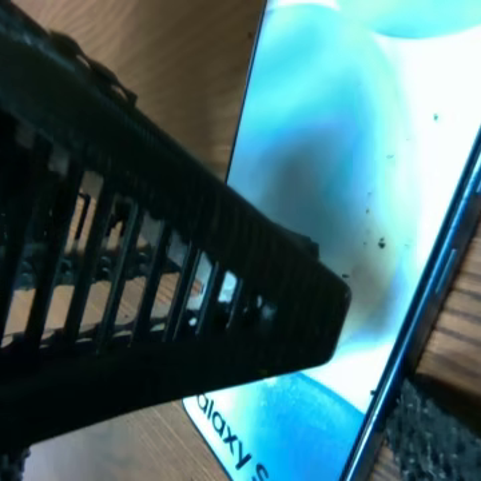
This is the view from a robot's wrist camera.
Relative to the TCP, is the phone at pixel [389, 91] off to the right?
Yes.
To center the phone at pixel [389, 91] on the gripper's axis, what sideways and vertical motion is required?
It's 0.037 m to the right and 0.061 m up in the gripper's frame.
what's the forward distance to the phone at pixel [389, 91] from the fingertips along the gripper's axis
About 0.029 m, forward only.
